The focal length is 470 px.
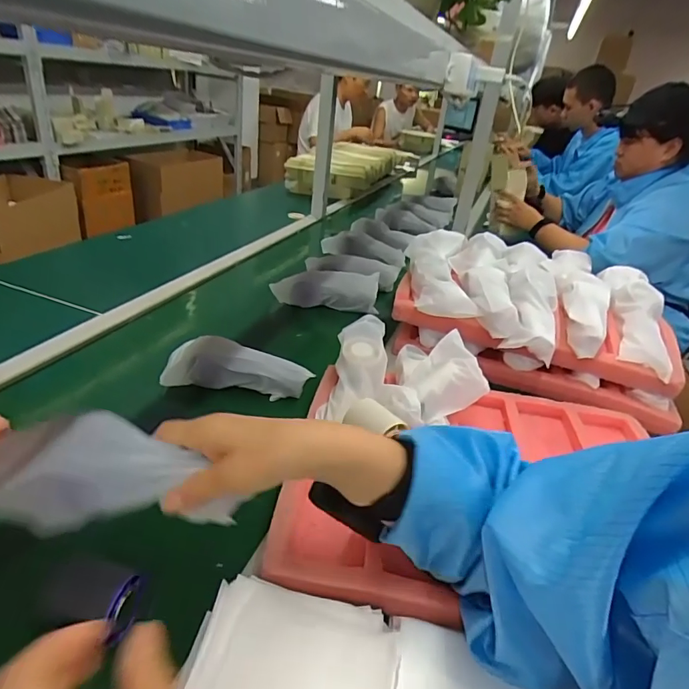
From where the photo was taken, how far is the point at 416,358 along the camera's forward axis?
0.62 metres

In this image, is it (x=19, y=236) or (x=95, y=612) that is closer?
(x=95, y=612)

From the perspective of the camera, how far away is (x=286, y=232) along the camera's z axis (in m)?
1.21

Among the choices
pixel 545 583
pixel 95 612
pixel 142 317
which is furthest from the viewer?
pixel 142 317

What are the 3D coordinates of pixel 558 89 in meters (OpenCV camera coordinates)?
(0.969, -1.154, 2.109)

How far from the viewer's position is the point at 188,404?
60.3 cm

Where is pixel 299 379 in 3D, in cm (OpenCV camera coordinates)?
(-5.9, 4.6, 61.4)

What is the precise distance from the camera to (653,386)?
66.1 cm

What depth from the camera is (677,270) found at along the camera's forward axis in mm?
1190

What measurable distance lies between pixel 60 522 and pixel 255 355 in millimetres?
342

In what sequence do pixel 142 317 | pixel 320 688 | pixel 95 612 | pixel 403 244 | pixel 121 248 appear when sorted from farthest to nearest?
1. pixel 403 244
2. pixel 121 248
3. pixel 142 317
4. pixel 95 612
5. pixel 320 688

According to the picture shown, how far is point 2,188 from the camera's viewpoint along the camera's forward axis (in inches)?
75.22

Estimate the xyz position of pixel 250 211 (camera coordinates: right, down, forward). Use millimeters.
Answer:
(-260, -369, 1291)

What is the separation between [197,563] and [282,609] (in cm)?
9.7

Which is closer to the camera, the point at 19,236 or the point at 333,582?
the point at 333,582

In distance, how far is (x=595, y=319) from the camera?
0.65 meters

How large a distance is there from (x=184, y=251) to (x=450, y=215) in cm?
81.9

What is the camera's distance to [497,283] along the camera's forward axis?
723mm

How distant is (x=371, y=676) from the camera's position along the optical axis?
1.023ft

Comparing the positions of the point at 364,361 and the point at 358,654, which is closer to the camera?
the point at 358,654

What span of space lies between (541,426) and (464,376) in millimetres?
160

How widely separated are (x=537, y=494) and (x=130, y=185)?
2480 millimetres

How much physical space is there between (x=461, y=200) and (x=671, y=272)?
58.1cm
